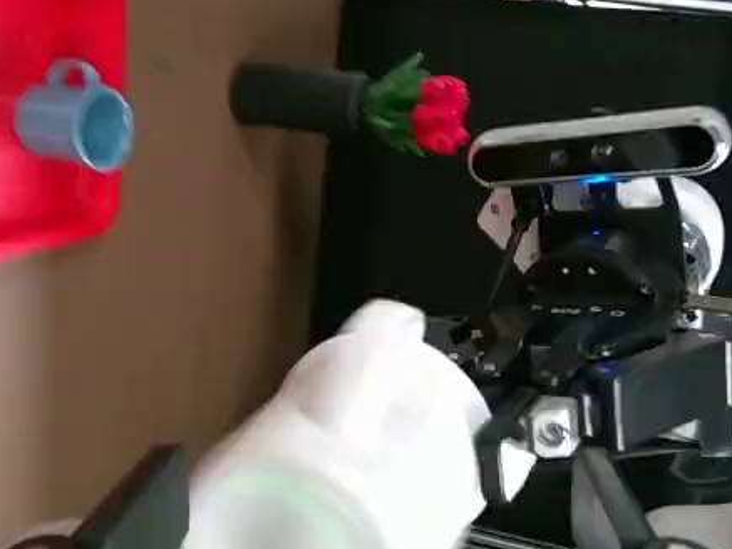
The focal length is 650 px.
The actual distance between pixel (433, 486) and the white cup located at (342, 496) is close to 3 cm.
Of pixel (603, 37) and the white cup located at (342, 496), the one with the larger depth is pixel (603, 37).
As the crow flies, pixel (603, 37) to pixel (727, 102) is 25 cm.
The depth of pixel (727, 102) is 109 cm.
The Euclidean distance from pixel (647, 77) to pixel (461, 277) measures 53 cm.
